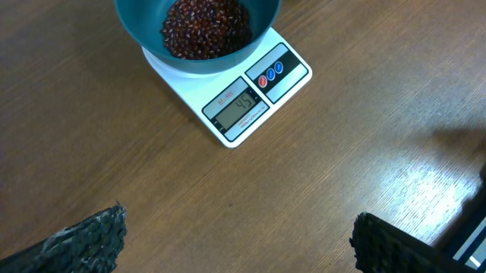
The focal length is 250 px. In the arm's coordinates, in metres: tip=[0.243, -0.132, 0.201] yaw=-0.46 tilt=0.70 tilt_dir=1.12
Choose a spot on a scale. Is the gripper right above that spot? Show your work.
Scale: pixel (233, 98)
Spot straight below the gripper: (243, 206)
Offset right in the picture: about -0.014 m
Offset up in the picture: about 0.132 m
Picture right, in the arm's axes = (cos(yaw), sin(yaw)) = (cos(-0.46), sin(-0.46)) = (0.896, -0.444)
Picture up, in the arm's axes = (-sin(yaw), cos(yaw)) = (0.444, 0.896)
Move = offset right * picture right + offset up * picture up = -0.014 * (0.896, -0.444) + 0.132 * (0.444, 0.896) = (0.046, 0.124) m
Goal = tip + move = (0.243, -0.132) + (0.046, 0.124) = (0.289, -0.008) m
Distance to move = sqrt(0.046^2 + 0.124^2) = 0.132 m
Lined up (within 0.02 m)? 0.132 >= 0.02, so no
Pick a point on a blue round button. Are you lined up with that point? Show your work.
Blue round button: pixel (279, 65)
Spot straight below the gripper: (243, 206)
Offset right in the picture: about 0.045 m
Offset up in the picture: about 0.179 m
Picture right, in the arm's axes = (cos(yaw), sin(yaw)) = (cos(-0.46), sin(-0.46)) = (0.896, -0.444)
Picture up, in the arm's axes = (-sin(yaw), cos(yaw)) = (0.444, 0.896)
Move = offset right * picture right + offset up * picture up = 0.045 * (0.896, -0.444) + 0.179 * (0.444, 0.896) = (0.120, 0.140) m
Goal = tip + move = (0.243, -0.132) + (0.120, 0.140) = (0.363, 0.008) m
Distance to move = sqrt(0.120^2 + 0.140^2) = 0.184 m
Lined up (within 0.02 m)? 0.184 >= 0.02, so no
